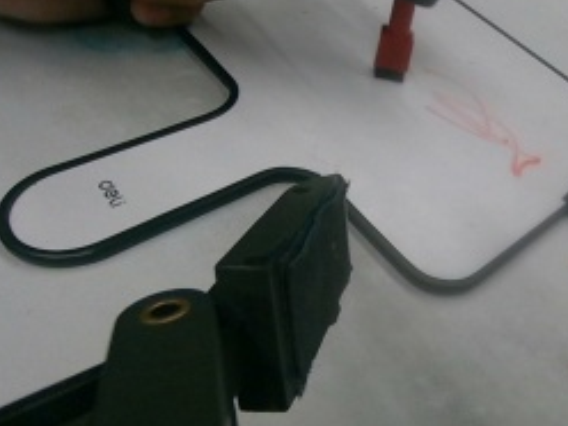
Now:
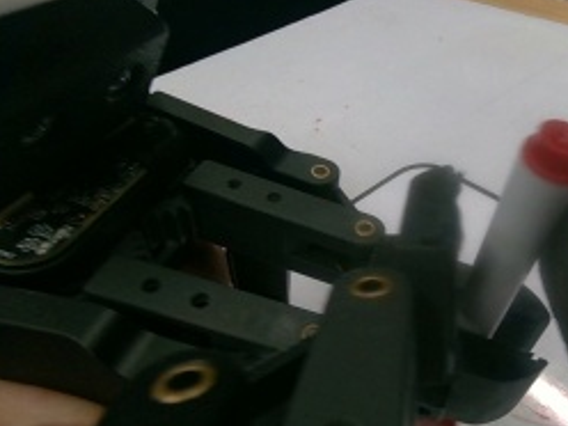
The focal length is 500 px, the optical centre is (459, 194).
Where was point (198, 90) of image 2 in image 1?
out of view
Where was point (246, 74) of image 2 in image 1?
out of view
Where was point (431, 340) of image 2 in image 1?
on the gripper
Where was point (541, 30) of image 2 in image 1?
out of view
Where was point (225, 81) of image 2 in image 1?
out of view
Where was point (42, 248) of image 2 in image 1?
out of view
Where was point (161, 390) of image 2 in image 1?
on the gripper
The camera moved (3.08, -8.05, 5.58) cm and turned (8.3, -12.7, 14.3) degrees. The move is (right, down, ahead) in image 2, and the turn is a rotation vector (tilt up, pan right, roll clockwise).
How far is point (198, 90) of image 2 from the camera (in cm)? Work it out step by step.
In image 1: out of view, so can't triangulate
Depth by eye ~ 41.0 cm
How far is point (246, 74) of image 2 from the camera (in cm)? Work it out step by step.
In image 1: out of view, so can't triangulate
Depth by eye ~ 42.5 cm
